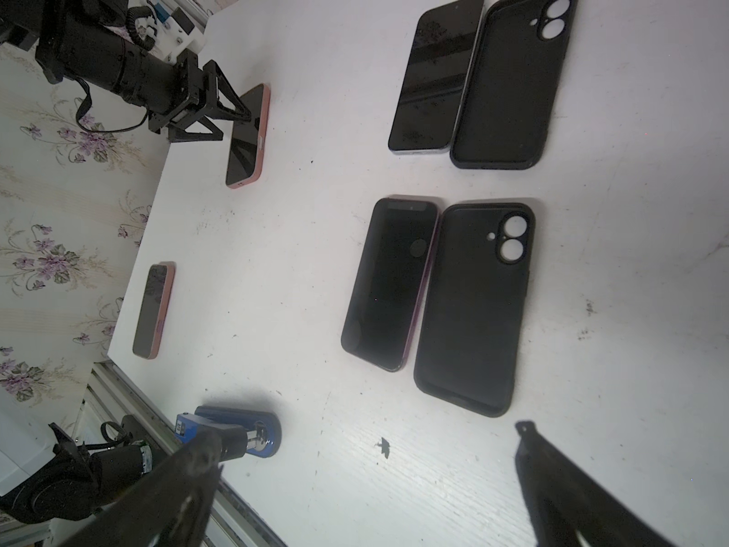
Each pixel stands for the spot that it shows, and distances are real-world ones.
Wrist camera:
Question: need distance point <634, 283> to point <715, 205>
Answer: 60 millimetres

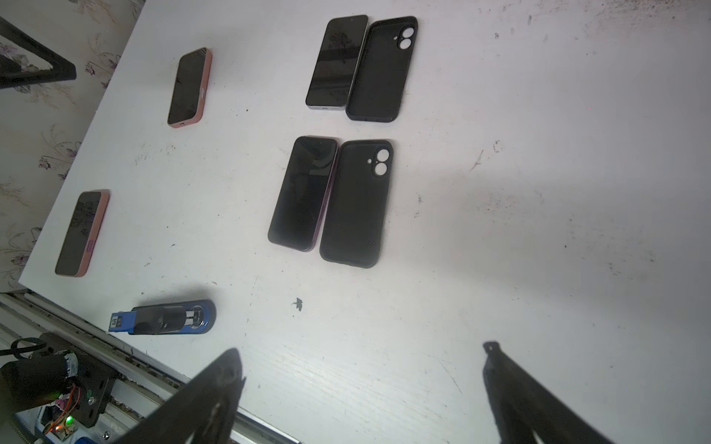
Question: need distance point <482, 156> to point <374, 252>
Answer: 160 millimetres

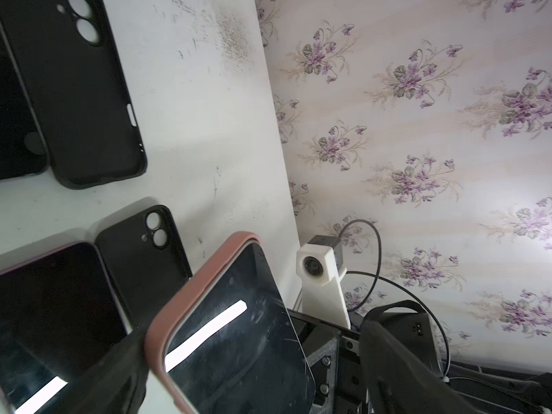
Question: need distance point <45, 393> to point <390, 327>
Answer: 301 millimetres

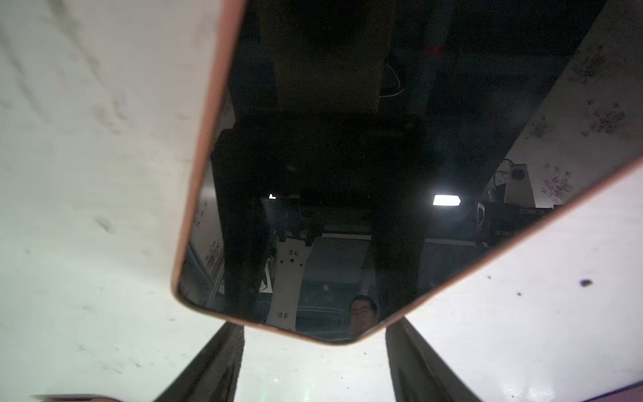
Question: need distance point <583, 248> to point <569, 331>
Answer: 65 millimetres

